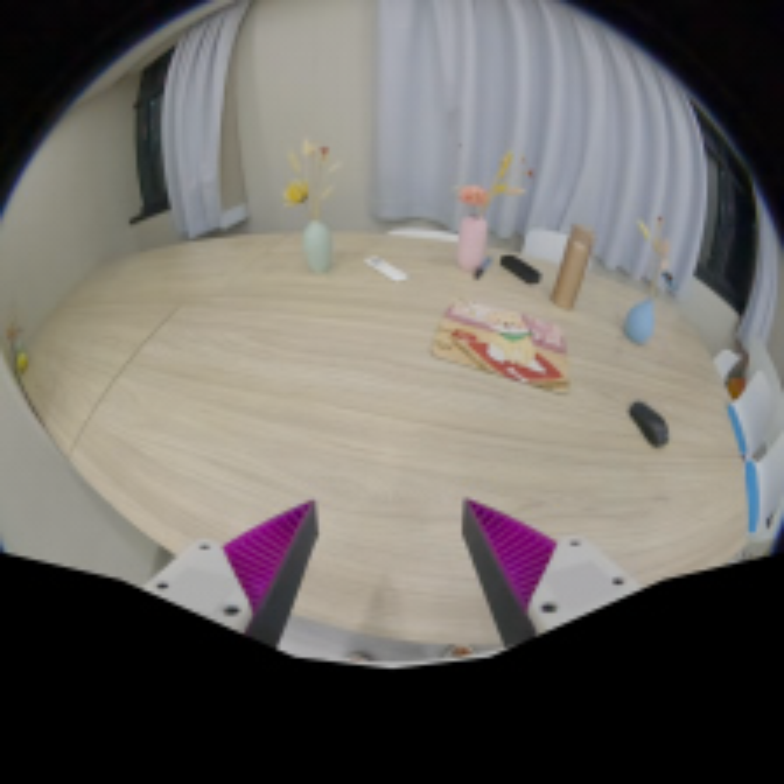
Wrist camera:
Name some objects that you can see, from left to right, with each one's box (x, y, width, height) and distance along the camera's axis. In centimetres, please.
1. dried flower: [284, 182, 24, 24], 55.1 cm
2. light green vase: [304, 220, 28, 53], 62.5 cm
3. white remote control: [364, 256, 42, 28], 69.8 cm
4. pink vase: [458, 217, 28, 56], 64.3 cm
5. white chair: [522, 228, 45, 38], 109.5 cm
6. brown cylindrical bottle: [553, 228, 39, 80], 52.6 cm
7. blue vase: [623, 298, 31, 45], 53.9 cm

